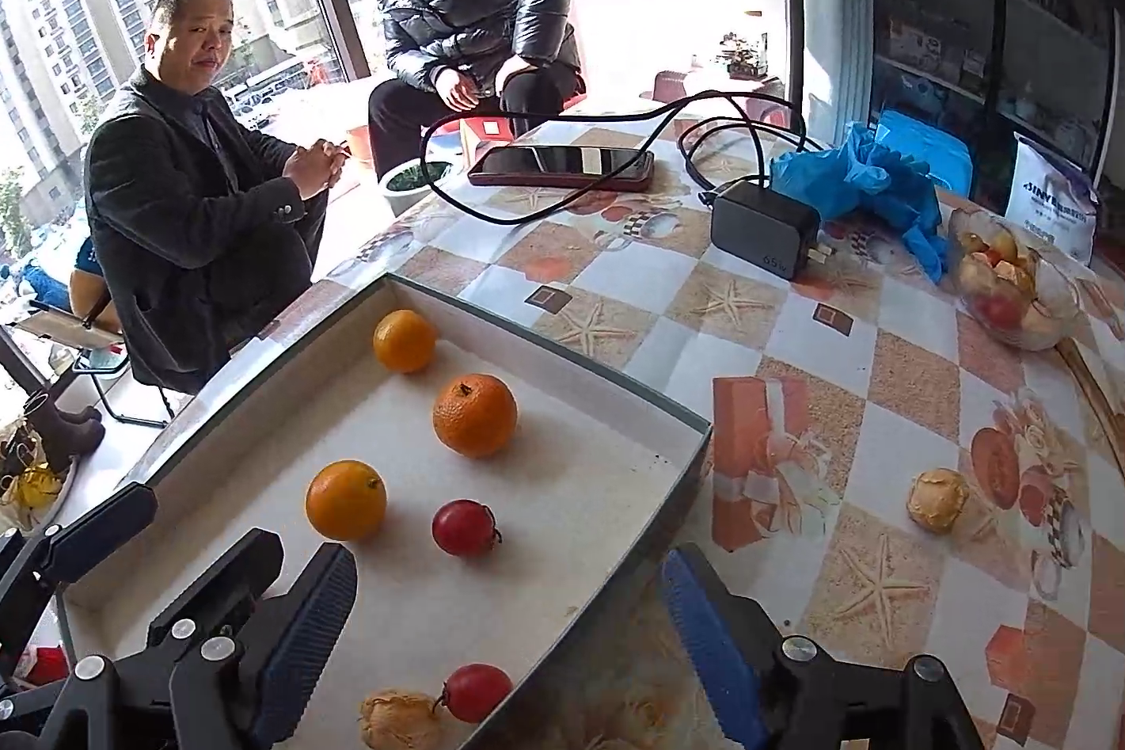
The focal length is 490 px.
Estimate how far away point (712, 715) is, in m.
0.141
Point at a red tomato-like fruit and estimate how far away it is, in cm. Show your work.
Location: (465, 530)
Edges: (434, 539), (493, 517)
Size in the image = √((493 − 434)² + (539 − 517)²) = 63 px
True size ≈ 2.5 cm
Distance from the camera = focal length × true size / size in the image = 490 × 2.5 / 63 = 19.4 cm
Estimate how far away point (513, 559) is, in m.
0.193
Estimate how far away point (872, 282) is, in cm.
25.5
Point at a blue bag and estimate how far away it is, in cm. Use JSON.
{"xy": [870, 176], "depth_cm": 24.0}
